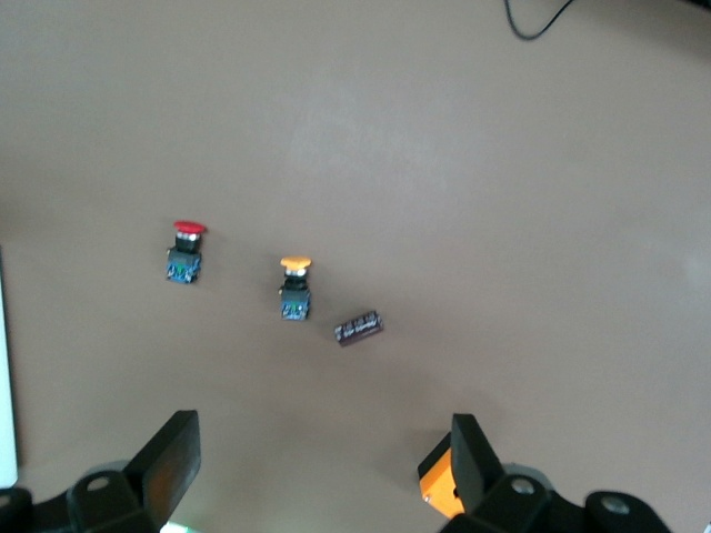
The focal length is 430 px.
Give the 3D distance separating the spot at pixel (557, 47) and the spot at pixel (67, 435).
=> roughly 859 millimetres
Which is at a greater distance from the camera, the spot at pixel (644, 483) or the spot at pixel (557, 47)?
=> the spot at pixel (644, 483)
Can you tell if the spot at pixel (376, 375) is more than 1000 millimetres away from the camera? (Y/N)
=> N
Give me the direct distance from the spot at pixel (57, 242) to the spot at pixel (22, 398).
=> roughly 238 millimetres
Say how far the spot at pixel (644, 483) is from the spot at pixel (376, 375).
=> roughly 423 millimetres
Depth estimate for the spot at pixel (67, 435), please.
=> roughly 625 millimetres
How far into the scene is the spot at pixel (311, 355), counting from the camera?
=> roughly 599 millimetres
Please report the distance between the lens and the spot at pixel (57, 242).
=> roughly 583 millimetres
